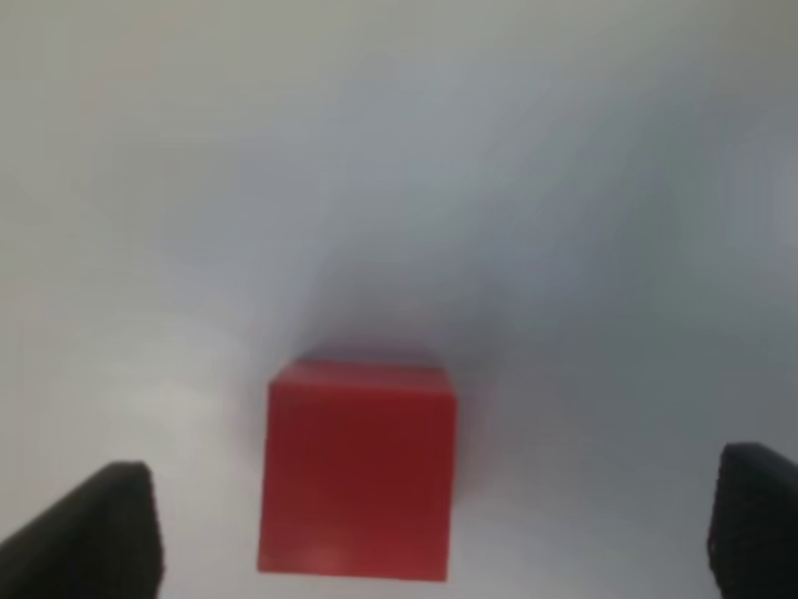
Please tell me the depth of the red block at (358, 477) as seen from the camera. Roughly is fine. Approximately 0.15m
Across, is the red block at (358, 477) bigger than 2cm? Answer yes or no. Yes
